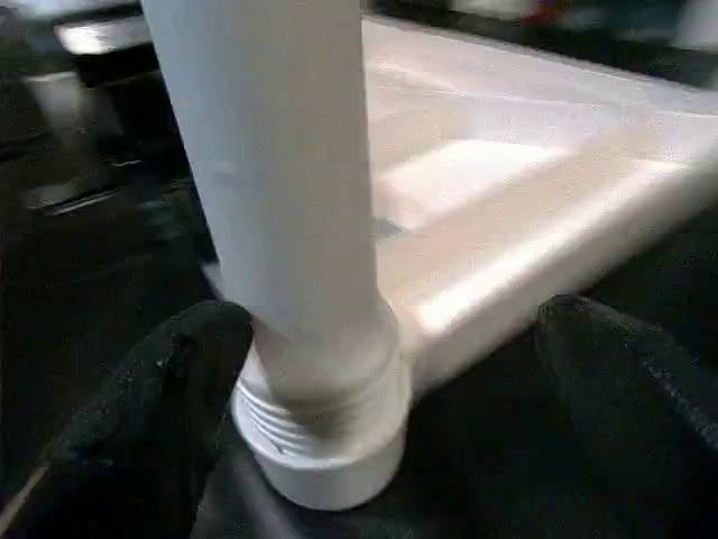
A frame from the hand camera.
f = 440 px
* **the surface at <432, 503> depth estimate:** 15.7 centimetres
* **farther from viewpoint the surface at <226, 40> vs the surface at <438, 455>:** the surface at <438, 455>
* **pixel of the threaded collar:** <324, 438>
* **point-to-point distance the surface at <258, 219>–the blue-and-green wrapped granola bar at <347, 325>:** can't see any blue-and-green wrapped granola bar
